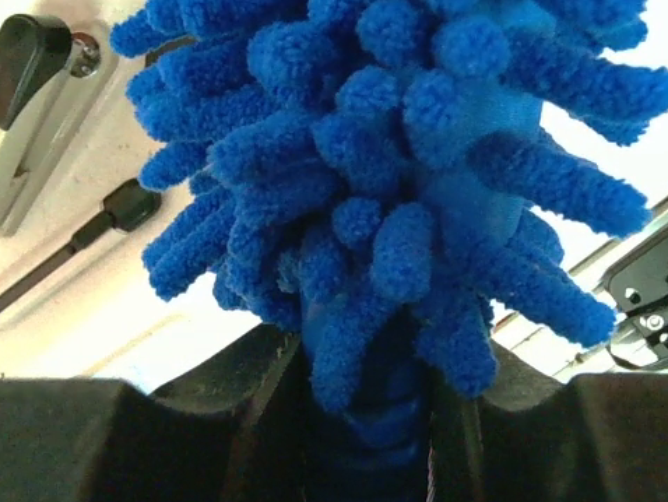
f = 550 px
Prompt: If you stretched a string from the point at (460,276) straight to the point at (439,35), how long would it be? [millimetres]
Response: I get 34 mm.

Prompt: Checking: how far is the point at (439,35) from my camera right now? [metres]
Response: 0.070 m.

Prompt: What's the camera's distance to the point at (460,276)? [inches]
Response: Around 3.2 in.

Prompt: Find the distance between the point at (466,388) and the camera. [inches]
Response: Its depth is about 3.0 in.

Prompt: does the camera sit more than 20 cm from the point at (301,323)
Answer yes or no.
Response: No

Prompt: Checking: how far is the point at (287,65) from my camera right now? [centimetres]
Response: Roughly 7.4 cm from the viewpoint.

